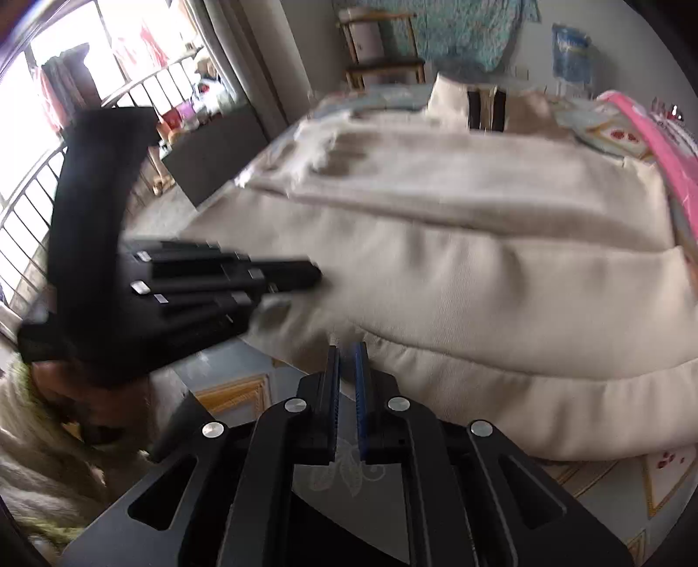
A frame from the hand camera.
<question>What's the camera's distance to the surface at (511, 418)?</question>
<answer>About 9.4 centimeters</answer>
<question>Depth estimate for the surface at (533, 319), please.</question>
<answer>About 11.3 centimeters</answer>
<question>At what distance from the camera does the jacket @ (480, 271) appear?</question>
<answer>About 13.9 centimeters</answer>
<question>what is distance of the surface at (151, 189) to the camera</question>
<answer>About 180.0 centimeters</answer>
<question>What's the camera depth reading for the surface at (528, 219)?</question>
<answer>About 14.7 centimeters</answer>
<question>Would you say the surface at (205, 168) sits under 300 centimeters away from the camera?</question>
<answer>Yes</answer>
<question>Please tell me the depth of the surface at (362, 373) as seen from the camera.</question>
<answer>About 9.6 centimeters</answer>
